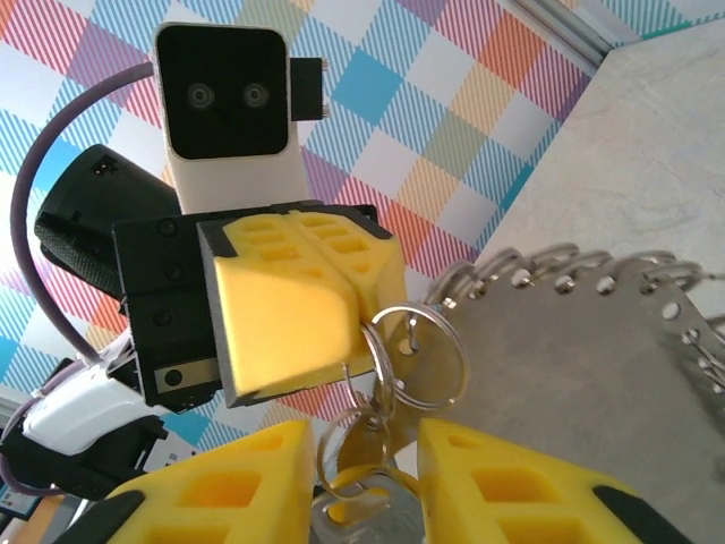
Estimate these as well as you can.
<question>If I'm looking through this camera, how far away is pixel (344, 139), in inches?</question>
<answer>28.6</answer>
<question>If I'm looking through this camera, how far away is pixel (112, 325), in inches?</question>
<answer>29.9</answer>
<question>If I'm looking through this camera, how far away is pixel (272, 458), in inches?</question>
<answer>2.9</answer>
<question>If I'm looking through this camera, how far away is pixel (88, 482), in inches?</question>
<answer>17.0</answer>
